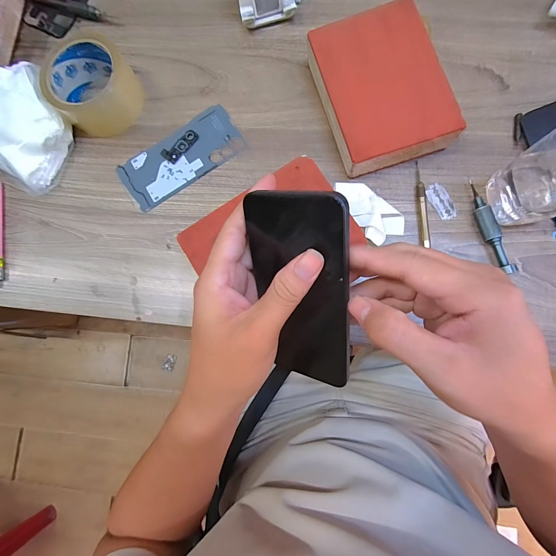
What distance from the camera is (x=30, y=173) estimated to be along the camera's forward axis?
1.135 feet

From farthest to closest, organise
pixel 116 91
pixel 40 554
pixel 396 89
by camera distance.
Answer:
1. pixel 40 554
2. pixel 116 91
3. pixel 396 89

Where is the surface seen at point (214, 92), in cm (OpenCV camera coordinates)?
(-7.9, -23.0, 36.1)

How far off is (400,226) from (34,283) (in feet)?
1.422

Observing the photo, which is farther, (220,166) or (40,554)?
(40,554)

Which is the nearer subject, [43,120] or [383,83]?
[383,83]

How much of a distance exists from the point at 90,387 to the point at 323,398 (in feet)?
3.278

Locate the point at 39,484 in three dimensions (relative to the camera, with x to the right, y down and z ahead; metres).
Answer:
(-0.858, 0.744, 1.047)

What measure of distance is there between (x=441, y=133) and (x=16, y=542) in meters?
1.502

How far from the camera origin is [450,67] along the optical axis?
0.335m

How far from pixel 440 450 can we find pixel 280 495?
237 mm

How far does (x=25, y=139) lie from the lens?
341 mm

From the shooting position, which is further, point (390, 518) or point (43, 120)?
point (43, 120)

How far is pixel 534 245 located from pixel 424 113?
0.176 metres

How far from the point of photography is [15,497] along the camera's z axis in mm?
1055

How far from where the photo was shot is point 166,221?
0.345 meters

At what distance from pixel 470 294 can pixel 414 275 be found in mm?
30

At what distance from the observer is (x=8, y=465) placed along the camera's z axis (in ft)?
3.510

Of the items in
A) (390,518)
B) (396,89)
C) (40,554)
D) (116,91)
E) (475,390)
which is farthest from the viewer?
(40,554)

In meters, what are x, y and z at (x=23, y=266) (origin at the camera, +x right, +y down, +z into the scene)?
(-0.313, -0.014, 0.358)

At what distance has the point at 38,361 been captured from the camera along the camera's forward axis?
1138mm

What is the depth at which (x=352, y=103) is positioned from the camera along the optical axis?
302 mm

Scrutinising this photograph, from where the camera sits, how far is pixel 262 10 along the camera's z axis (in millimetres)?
349
